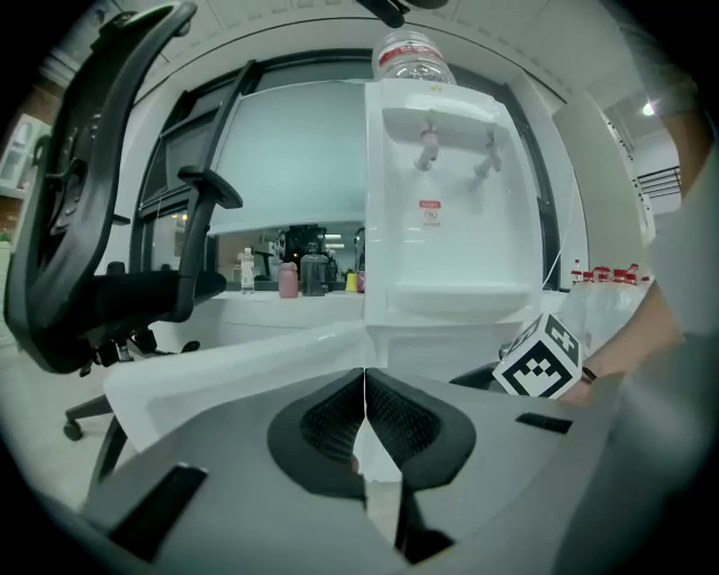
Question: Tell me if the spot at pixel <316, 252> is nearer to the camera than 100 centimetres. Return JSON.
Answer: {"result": true}

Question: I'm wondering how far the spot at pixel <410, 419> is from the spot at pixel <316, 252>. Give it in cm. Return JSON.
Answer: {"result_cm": 68.9}

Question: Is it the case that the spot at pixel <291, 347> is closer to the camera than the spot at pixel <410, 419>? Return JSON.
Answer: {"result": false}

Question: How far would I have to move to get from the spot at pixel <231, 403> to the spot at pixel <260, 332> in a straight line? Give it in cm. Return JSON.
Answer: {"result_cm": 55.7}

